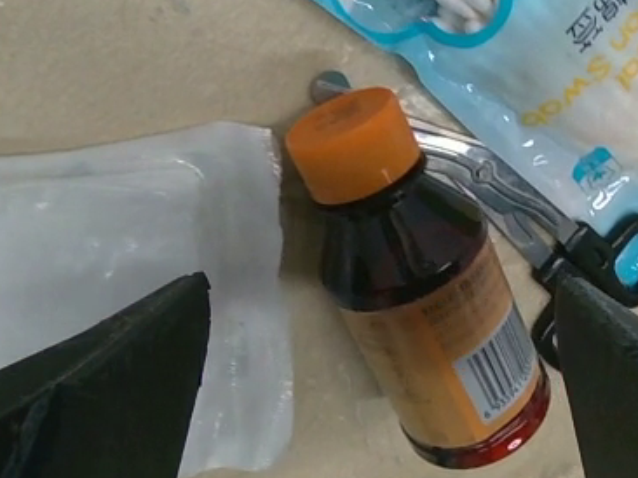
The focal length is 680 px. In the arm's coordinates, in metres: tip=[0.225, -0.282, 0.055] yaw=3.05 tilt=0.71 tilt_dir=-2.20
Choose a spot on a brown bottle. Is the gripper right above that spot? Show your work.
Brown bottle: pixel (412, 273)
Going straight down, the gripper lands at: (356, 267)
Error right in the image ≈ 0.011 m
Error up in the image ≈ -0.001 m
Image right, in the arm's axes = (cos(yaw), sin(yaw)) = (cos(3.05), sin(3.05)) = (-0.996, 0.091)
Image up, in the arm's axes = (-sin(yaw), cos(yaw)) = (-0.091, -0.996)
Move = error right × image right + error up × image up = 0.011 × (-0.996, 0.091) + (-0.001) × (-0.091, -0.996) = (-0.011, 0.002) m
Goal = tip + move = (0.225, -0.282) + (-0.011, 0.002) = (0.214, -0.280) m
Length of the move = √((-0.011)² + 0.002²) = 0.011 m
Lined up (within 0.02 m)? 0.011 < 0.02, so yes
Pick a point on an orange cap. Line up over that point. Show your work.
Orange cap: pixel (354, 145)
Going straight down, the gripper lands at: (356, 267)
Error right in the image ≈ -0.001 m
Error up in the image ≈ 0.030 m
Image right, in the arm's axes = (cos(yaw), sin(yaw)) = (cos(3.05), sin(3.05)) = (-0.996, 0.091)
Image up, in the arm's axes = (-sin(yaw), cos(yaw)) = (-0.091, -0.996)
Move = error right × image right + error up × image up = -0.001 × (-0.996, 0.091) + 0.030 × (-0.091, -0.996) = (-0.002, -0.030) m
Goal = tip + move = (0.225, -0.282) + (-0.002, -0.030) = (0.223, -0.312) m
Length of the move = √((-0.002)² + (-0.030)²) = 0.030 m
Lined up before the move (within 0.02 m)? 0.030 ≥ 0.02, so no
